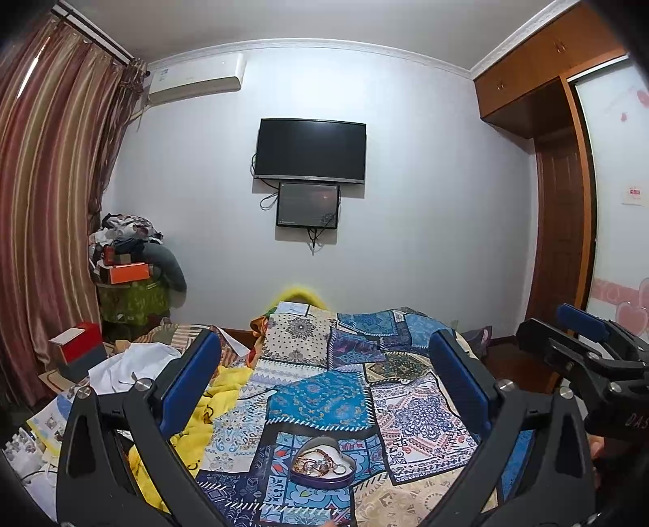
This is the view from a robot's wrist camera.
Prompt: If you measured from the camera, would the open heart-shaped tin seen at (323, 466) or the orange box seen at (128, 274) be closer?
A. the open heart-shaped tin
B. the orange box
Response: A. the open heart-shaped tin

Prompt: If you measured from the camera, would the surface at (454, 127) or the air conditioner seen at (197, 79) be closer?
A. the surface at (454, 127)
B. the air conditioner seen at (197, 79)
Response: B. the air conditioner seen at (197, 79)

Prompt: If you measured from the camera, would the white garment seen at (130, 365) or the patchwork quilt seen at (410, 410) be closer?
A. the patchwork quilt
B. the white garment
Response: A. the patchwork quilt

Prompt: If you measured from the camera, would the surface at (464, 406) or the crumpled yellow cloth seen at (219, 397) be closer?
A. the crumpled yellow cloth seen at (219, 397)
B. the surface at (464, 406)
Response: B. the surface at (464, 406)

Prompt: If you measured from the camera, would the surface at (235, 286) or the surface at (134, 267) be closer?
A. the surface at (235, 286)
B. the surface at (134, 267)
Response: B. the surface at (134, 267)

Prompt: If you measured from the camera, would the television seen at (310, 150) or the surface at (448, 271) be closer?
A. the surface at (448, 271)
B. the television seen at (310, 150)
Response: B. the television seen at (310, 150)

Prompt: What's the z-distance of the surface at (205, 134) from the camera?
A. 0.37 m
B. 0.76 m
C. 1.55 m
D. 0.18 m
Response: C. 1.55 m

